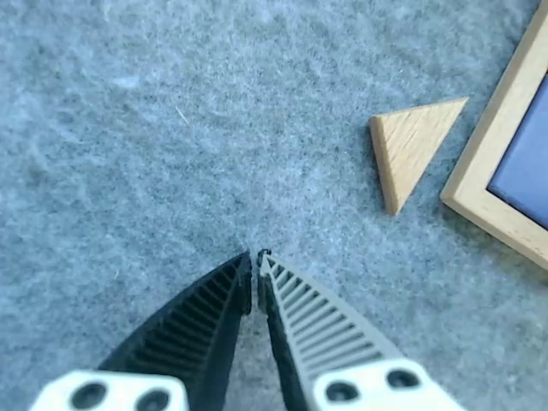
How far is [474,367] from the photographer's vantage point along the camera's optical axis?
142 mm

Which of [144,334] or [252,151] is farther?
[252,151]

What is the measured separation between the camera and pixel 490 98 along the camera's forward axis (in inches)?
5.64

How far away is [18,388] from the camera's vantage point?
11.7cm

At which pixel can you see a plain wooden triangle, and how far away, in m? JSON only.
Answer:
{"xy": [411, 145], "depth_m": 0.128}

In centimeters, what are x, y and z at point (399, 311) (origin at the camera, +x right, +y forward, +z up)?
(4.4, 13.7, -3.7)

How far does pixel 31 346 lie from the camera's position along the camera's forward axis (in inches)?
4.63

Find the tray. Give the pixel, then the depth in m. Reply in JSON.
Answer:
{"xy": [496, 183], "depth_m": 0.133}

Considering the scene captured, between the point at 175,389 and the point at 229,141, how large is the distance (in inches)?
3.12

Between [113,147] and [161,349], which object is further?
[113,147]

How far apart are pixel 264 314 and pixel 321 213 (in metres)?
0.039

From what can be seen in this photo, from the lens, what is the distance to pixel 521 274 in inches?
5.74

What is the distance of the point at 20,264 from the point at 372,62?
13.1cm

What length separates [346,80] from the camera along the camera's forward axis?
0.134 meters

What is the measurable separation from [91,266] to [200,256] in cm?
3.3

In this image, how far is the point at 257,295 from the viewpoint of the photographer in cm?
12.7

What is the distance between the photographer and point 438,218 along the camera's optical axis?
0.140 metres

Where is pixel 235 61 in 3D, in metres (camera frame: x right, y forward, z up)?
(-0.013, 0.128, 0.048)

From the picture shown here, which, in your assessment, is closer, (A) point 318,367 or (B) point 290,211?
(A) point 318,367
